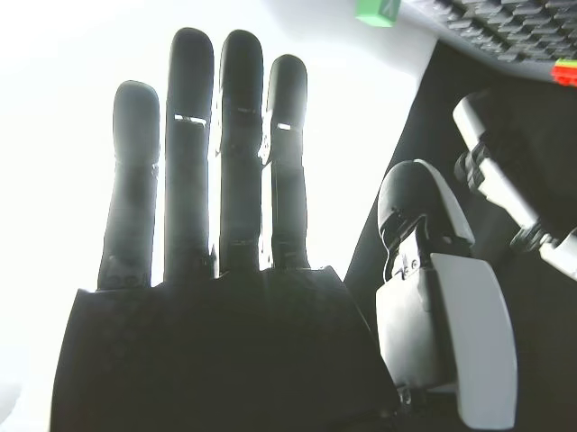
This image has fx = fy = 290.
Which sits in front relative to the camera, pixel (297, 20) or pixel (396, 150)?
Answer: pixel (297, 20)
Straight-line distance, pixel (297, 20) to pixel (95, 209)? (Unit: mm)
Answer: 336
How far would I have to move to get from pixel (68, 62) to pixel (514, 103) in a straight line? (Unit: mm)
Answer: 667
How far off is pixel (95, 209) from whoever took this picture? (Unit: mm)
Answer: 344
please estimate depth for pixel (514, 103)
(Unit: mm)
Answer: 494
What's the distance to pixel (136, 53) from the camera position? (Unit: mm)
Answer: 291
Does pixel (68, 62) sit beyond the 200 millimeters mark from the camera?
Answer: yes
